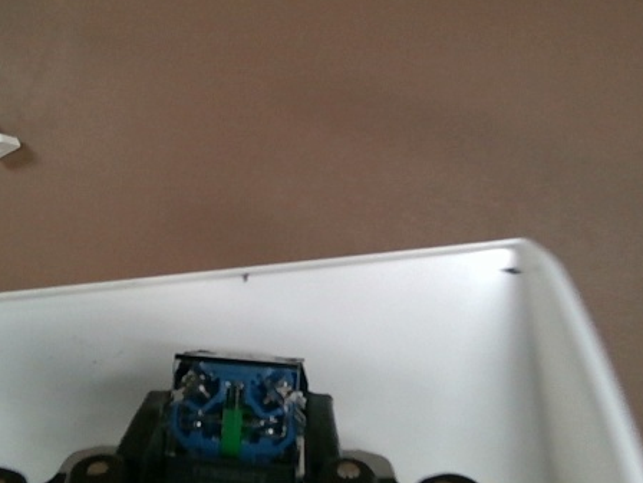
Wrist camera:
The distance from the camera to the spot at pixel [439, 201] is 41.3 cm.
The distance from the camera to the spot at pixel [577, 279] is 40.4 cm.
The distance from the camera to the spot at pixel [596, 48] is 41.9 cm.
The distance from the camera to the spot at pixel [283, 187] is 41.9 cm.
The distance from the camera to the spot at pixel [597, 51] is 41.9 cm.
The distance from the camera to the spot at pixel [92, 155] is 43.0 cm.
